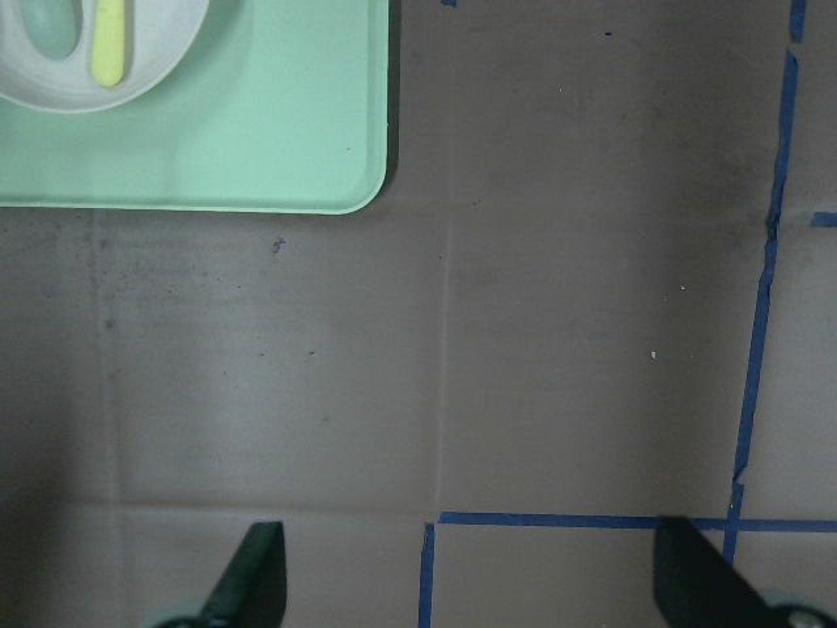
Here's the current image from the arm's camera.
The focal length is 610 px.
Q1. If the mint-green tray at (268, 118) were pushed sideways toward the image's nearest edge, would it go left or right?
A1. left

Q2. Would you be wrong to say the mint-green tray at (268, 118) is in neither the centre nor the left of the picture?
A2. yes

